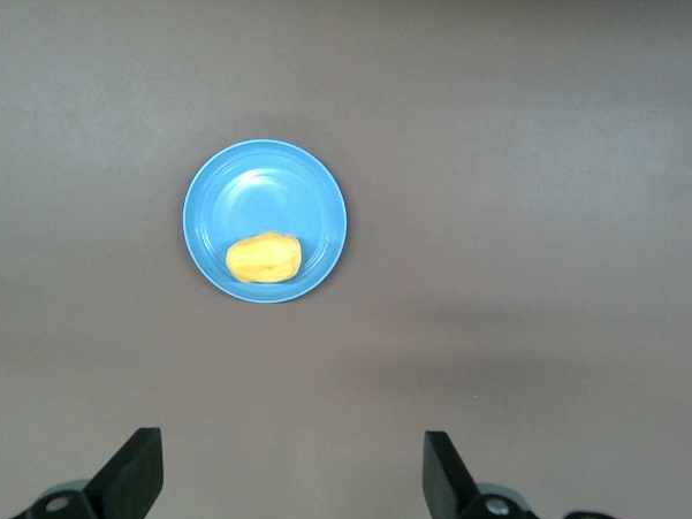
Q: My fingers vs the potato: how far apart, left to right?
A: 58 millimetres to the left
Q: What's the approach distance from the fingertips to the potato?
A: ~365 millimetres
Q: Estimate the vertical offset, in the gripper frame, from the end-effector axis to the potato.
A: 42 millimetres up
